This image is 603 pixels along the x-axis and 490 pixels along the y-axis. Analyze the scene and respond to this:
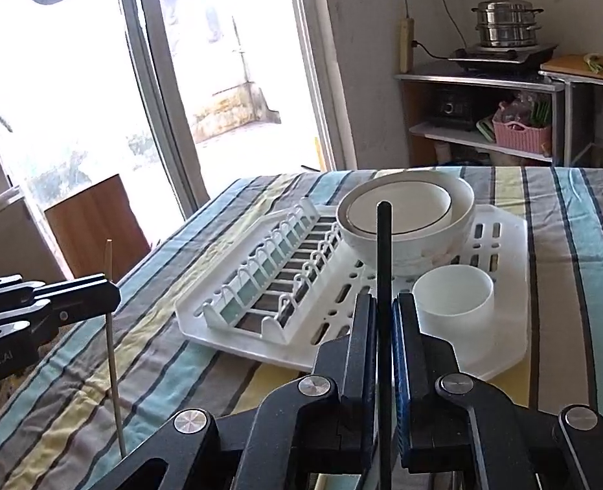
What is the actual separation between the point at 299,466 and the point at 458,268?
11.65 inches

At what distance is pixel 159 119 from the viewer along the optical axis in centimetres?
125.2

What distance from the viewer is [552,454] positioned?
0.189 ft

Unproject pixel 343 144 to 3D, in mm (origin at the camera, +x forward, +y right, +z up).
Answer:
(1624, 171, 419)

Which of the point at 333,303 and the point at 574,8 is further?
the point at 574,8

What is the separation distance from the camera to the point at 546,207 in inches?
18.63

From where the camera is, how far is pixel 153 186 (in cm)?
136.2

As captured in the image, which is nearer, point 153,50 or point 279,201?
point 279,201

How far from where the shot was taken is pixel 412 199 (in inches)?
18.03

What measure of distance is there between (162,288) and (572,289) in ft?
1.716

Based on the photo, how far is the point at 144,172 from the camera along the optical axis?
1330 millimetres

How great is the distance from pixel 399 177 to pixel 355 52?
1143 mm

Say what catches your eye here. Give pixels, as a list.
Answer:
- wooden chopstick [113,367]
- black chopstick [383,251]

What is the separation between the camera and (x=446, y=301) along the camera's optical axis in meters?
0.325

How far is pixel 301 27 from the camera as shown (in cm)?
138.9

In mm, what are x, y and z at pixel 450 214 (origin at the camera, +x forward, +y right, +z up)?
(391, 153, 30)

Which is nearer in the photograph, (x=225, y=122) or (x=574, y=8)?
(x=574, y=8)

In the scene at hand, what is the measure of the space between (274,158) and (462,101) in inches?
64.74
